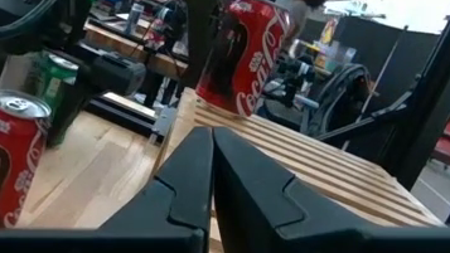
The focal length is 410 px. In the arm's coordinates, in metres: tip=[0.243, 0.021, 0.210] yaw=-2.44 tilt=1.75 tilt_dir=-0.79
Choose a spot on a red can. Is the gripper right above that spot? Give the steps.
Red can: pixel (4, 149)
Spot straight below the gripper: below the picture
Gap right in the picture ≈ -0.120 m
Gap up in the picture ≈ 0.233 m
Picture right, in the arm's axes = (cos(yaw), sin(yaw)) = (cos(-2.44), sin(-2.44)) = (-0.764, -0.645)
Picture up, in the arm's axes = (-sin(yaw), cos(yaw)) = (0.645, -0.764)
Move = gap right × picture right + gap up × picture up = -0.120 × (-0.764, -0.645) + 0.233 × (0.645, -0.764) = (0.242, -0.101) m
Target = tip + move = (0.243, 0.021) + (0.242, -0.101) = (0.485, -0.080) m
Length of the move = √(0.242² + (-0.101)²) = 0.262 m
Lined up (within 0.02 m)? 0.262 ≥ 0.02, so no
